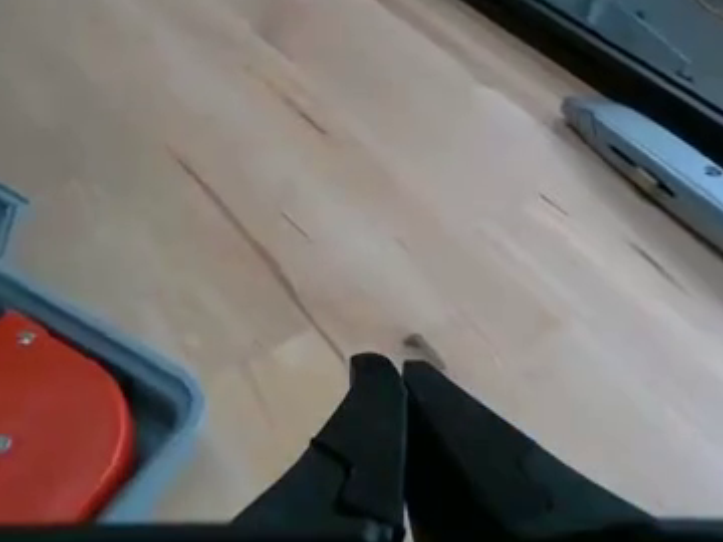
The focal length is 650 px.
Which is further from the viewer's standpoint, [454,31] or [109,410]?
[454,31]

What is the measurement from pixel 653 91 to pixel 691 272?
112 mm

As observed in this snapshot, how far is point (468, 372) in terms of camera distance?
0.221 meters

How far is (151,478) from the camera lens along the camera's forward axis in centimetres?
15.2

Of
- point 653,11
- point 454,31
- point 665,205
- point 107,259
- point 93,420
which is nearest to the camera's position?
point 93,420

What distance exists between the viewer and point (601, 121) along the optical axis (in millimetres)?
315

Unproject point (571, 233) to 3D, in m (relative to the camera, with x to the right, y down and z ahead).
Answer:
(0.088, -0.016, 0.278)

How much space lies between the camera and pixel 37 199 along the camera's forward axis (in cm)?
24.5

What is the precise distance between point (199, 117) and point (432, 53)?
14.3 centimetres

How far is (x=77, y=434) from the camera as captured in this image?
0.490 ft

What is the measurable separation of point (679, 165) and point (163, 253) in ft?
0.734

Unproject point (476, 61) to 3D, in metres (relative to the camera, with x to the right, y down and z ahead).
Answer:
(0.064, -0.116, 0.366)

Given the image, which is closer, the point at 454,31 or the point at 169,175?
the point at 169,175

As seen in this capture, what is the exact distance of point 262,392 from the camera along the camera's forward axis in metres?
0.203

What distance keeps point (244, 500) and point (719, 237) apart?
0.222 meters

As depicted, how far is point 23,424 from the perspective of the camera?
0.149m

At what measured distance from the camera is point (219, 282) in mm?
231

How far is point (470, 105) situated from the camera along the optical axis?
334mm

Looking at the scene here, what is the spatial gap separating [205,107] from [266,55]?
0.186 feet

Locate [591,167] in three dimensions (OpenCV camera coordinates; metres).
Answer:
(0.109, -0.049, 0.313)

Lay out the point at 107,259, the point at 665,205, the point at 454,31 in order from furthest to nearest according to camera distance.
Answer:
the point at 454,31, the point at 665,205, the point at 107,259

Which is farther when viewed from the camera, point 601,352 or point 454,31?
point 454,31

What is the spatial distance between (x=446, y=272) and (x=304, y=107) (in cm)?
11.5
